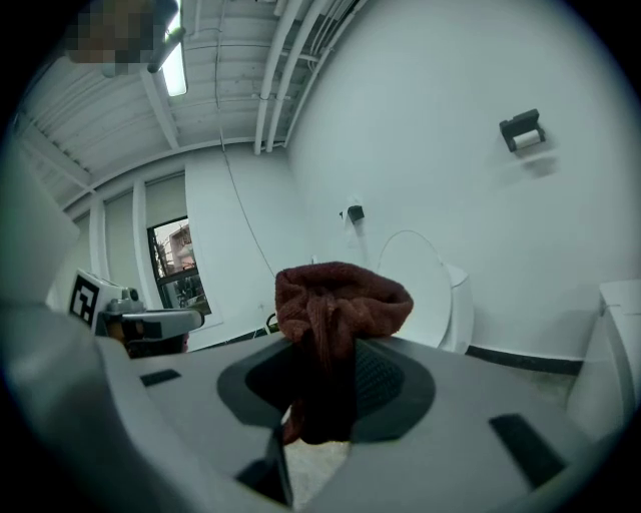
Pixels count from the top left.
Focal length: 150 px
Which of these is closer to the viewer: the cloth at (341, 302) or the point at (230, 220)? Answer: the cloth at (341, 302)
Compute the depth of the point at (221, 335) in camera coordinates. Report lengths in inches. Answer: 62.6 in
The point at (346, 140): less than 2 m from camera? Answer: yes
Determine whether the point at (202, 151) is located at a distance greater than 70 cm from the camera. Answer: yes
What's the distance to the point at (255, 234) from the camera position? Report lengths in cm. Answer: 189.5 cm
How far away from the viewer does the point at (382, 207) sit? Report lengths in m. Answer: 0.969 m
